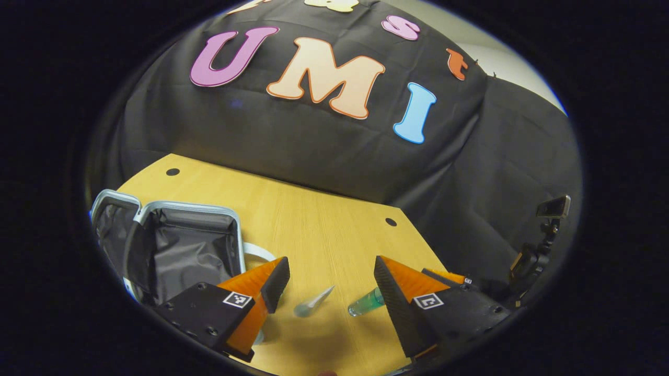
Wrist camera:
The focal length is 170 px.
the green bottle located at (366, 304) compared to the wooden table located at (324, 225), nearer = green bottle
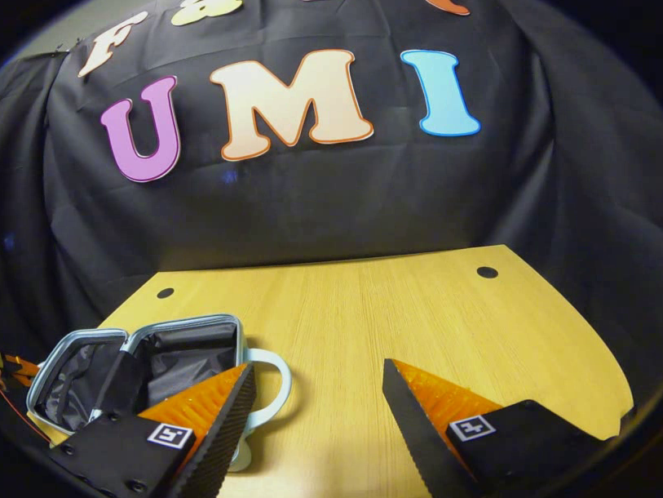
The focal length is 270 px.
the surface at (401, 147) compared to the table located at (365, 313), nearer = table located at (365, 313)
